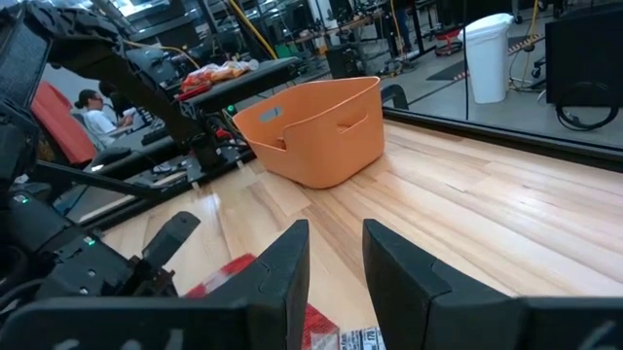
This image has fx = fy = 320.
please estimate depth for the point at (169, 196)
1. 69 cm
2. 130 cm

1. 69 cm

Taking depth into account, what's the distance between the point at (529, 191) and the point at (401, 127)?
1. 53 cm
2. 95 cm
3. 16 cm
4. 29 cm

4. 29 cm

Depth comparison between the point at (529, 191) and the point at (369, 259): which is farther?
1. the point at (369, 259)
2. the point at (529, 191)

2. the point at (529, 191)

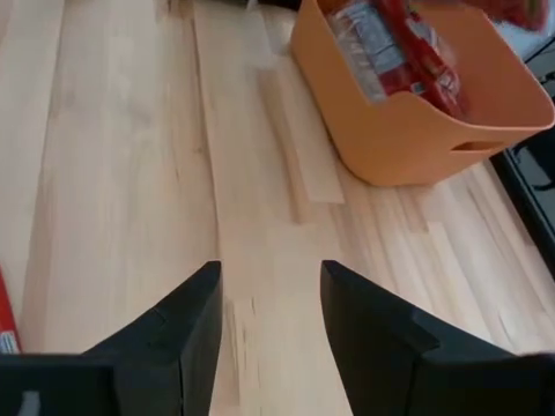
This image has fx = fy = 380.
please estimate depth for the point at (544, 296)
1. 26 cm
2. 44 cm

2. 44 cm

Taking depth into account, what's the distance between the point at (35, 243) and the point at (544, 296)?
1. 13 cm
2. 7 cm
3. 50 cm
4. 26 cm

3. 50 cm

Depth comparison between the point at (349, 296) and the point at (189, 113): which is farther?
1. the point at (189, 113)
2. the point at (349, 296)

1. the point at (189, 113)

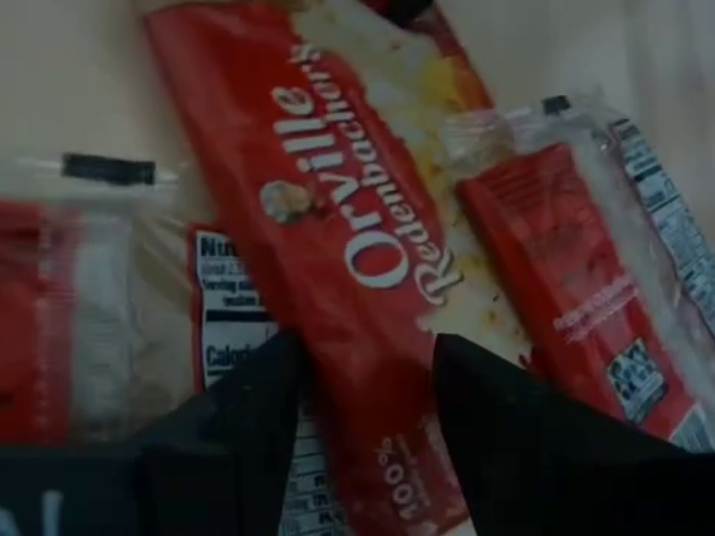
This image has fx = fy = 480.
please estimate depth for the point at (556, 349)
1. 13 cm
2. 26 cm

1. 13 cm

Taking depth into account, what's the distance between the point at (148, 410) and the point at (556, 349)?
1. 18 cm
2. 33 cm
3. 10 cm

3. 10 cm

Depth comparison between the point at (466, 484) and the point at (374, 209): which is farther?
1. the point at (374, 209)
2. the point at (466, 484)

1. the point at (374, 209)

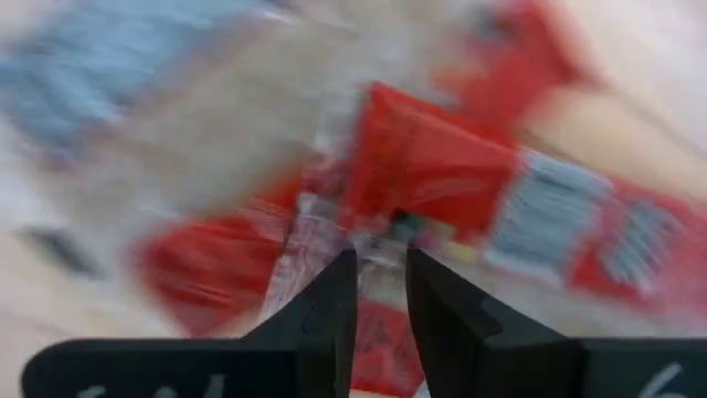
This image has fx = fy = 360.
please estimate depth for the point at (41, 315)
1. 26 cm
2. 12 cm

2. 12 cm

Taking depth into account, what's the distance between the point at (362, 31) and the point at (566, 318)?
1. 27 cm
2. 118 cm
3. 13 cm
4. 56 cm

3. 13 cm

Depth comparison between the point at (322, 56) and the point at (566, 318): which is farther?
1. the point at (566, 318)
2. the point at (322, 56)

1. the point at (566, 318)

